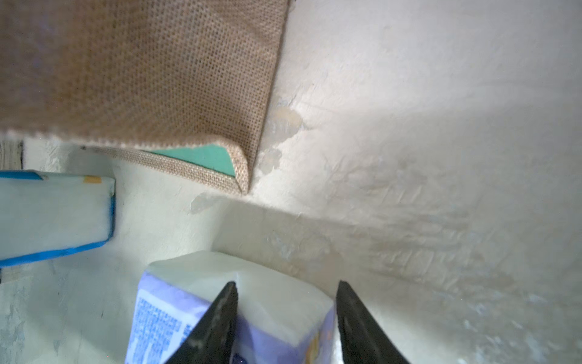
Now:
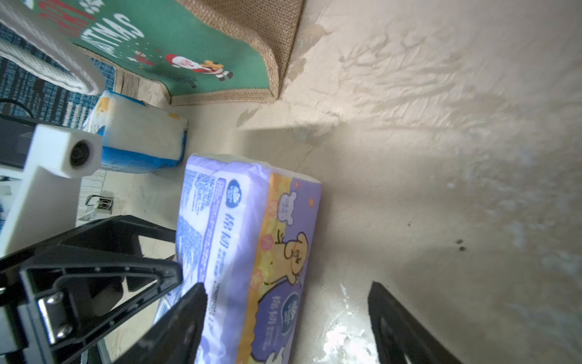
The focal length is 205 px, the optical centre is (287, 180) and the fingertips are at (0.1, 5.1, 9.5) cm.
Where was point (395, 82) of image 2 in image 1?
[395, 221]
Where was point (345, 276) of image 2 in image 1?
out of view
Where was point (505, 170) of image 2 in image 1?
[516, 359]
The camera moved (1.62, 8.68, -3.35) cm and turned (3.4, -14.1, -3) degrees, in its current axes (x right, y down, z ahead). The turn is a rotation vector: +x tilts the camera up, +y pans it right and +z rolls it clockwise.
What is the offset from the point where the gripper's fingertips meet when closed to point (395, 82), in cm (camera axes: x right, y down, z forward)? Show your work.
Same point in image 1: (395, 221)
Lens distortion: small
Corrected for the turn = (395, 221) rotated by (-3.4, 14.1, 3) degrees = (470, 251)
Parallax in y = 251 - 82 = 169 px
Pixels from centre = 251 - 180 = 71 px
Depth = (focal length * move down - pixels from centre * move ahead) / parallax = (205 * 8.68 - 71 * (-3.35)) / 169 = (1779.4 - (-237.85)) / 169 = 2017.25 / 169 = 11.9 cm
Right of the camera ~ 6.2 cm
Down from the camera ~ -5.4 cm
Offset = (right, down, depth) - fingertips = (6.2, -5.4, 11.9) - (0.1, 5.1, 9.5) = (6.1, -10.5, 2.4) cm
Between the fingers? no
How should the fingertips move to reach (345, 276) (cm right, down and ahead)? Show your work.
Same point in image 1: out of view, so can't triangulate
Depth ~ 12.7 cm
Right of the camera ~ 3.6 cm
Down from the camera ~ 5.5 cm
Offset = (right, down, depth) - fingertips = (3.6, 5.5, 12.7) - (0.1, 5.1, 9.5) = (3.5, 0.4, 3.2) cm
Between the fingers? no
